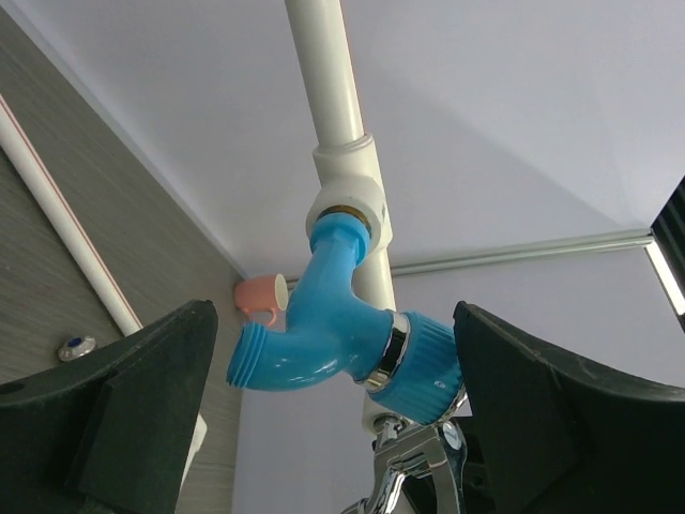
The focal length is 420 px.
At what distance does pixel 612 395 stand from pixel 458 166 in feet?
2.394

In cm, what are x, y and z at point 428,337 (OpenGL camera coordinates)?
(3.0, -2.8, -14.9)

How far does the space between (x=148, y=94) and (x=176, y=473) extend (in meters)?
0.624

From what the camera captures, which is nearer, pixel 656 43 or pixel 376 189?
pixel 376 189

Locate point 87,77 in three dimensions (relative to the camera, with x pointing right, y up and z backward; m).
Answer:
(-0.354, 0.251, -0.573)

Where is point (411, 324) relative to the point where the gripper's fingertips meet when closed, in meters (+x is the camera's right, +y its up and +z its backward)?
(0.028, -0.005, -0.002)

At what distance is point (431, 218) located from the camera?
877 mm

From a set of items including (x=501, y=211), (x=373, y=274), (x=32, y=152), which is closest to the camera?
(x=373, y=274)

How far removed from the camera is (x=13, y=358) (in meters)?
0.418

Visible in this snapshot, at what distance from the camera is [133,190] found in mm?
640

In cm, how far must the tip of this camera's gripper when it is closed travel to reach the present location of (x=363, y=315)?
1.1

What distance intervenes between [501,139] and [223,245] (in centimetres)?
59.4

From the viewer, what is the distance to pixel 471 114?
0.654 m

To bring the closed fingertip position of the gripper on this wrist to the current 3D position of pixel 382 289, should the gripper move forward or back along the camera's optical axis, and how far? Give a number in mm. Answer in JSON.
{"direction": "forward", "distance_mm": 110}

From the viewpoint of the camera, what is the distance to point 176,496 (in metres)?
0.114

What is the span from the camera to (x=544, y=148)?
0.717m

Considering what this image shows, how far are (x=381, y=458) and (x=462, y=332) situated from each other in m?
0.149

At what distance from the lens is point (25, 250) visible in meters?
0.447

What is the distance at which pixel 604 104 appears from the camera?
2.108 feet

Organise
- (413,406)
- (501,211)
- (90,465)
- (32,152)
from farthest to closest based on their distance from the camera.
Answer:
(501,211) → (32,152) → (413,406) → (90,465)

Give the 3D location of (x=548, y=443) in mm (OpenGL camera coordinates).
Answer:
(40, -36, -82)

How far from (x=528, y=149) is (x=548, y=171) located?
81 mm

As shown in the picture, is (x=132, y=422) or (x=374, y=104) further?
(x=374, y=104)

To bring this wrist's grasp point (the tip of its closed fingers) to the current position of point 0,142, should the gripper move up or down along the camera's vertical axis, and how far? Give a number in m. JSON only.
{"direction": "up", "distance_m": 0.137}

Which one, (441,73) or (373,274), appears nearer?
(373,274)

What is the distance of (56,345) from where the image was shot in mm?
468

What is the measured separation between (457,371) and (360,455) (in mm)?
789
